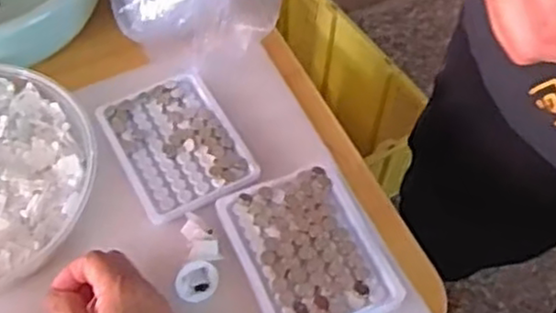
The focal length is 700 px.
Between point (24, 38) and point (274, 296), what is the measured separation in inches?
13.41

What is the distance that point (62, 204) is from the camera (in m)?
0.543

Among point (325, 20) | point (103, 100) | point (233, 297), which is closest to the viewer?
point (233, 297)

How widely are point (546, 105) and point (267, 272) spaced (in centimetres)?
21.5

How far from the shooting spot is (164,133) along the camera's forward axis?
0.595 metres

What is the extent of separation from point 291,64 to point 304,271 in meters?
0.220

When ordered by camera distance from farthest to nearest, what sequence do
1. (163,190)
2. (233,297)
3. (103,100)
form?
(103,100) → (163,190) → (233,297)

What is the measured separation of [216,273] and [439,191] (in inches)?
13.51

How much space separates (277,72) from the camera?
0.644m

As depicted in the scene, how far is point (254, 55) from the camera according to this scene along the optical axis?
0.636 metres

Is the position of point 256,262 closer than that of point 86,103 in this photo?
Yes

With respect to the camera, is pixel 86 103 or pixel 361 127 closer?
pixel 86 103

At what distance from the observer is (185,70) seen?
24.62 inches

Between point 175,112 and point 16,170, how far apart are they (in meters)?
0.143

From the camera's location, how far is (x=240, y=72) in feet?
2.107

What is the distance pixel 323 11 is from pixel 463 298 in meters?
0.607

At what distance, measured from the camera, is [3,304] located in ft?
1.667

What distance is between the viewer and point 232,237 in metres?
0.536

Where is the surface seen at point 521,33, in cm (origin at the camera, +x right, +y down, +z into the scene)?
(11.0, -5.5, 33.5)

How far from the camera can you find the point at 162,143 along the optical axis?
0.590 meters

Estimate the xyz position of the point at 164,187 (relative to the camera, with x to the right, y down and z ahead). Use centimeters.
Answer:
(-9.3, 2.5, 56.6)

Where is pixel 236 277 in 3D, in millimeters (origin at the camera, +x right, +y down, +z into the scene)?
(-31, 90, 519)

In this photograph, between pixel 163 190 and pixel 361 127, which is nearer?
pixel 163 190
